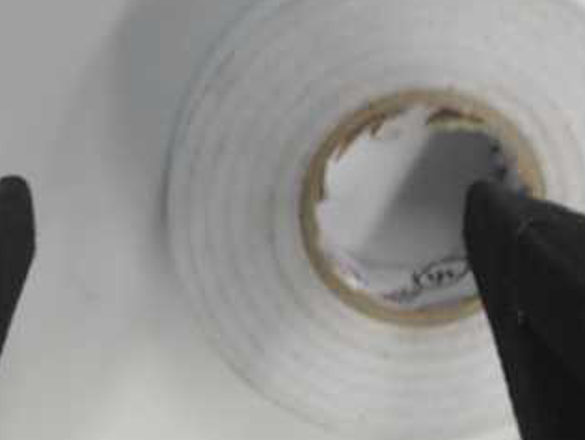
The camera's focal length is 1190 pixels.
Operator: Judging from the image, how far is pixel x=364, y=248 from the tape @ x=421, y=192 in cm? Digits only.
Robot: 1.3
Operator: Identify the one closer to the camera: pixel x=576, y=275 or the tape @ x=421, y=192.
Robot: pixel x=576, y=275
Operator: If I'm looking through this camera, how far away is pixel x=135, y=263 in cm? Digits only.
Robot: 19.4
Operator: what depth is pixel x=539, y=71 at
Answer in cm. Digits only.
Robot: 19.1
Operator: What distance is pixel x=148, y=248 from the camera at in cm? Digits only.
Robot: 19.3
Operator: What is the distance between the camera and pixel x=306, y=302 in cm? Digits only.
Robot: 19.7
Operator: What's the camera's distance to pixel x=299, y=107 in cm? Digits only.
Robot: 18.9
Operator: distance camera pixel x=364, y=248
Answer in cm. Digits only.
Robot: 19.6
